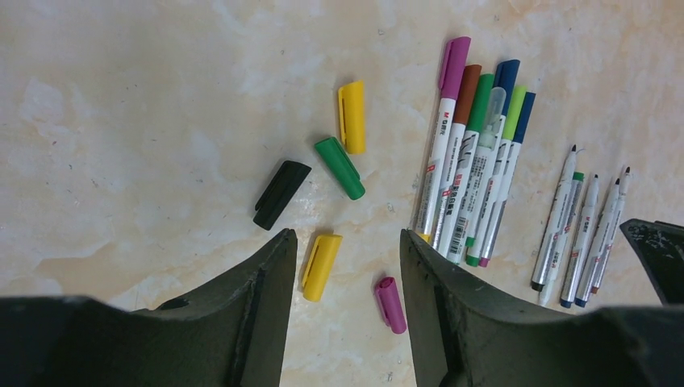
**How far does the yellow cap @ [326, 245] sit from the gripper fingertips?**
59 mm

**How far are the fingers' ends from the pen @ [561, 199]?**
257 mm

**Measure the sideways offset of the magenta cap @ [385, 288] from the jaws.**
right 25 mm

**Looking down the gripper's axis, how far ahead of the tips is the magenta cap @ [385, 288]?**
19 mm

